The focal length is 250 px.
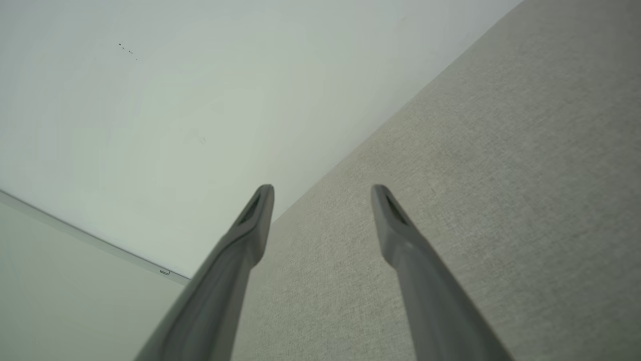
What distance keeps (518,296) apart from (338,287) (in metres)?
0.16

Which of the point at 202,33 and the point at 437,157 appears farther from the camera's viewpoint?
the point at 202,33

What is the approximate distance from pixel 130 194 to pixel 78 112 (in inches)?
11.29

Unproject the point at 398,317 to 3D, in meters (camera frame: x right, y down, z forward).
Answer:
(0.065, 0.114, 0.195)

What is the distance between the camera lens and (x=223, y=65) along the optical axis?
565 mm

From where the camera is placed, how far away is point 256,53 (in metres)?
0.55

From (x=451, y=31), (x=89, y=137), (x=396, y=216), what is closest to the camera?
(x=396, y=216)

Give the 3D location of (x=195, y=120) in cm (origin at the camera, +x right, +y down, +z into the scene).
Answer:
(-33.0, -15.2, 64.3)

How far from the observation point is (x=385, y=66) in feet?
1.80

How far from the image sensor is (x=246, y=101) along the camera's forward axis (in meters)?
0.61

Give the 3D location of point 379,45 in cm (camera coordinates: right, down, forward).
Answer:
(13.3, -28.7, 52.6)

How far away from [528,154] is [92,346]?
47.27 inches

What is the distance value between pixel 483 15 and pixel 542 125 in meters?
0.44

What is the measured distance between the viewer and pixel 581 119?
0.17 metres

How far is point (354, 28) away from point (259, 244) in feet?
1.81

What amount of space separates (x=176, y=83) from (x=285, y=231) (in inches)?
18.08

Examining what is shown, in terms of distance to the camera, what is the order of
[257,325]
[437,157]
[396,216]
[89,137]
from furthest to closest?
[89,137], [257,325], [437,157], [396,216]

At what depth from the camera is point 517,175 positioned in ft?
0.62

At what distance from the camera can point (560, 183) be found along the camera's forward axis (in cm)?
16.2

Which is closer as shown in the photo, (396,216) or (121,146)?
(396,216)

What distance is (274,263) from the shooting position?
0.42 metres

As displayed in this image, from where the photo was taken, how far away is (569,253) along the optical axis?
5.46 inches
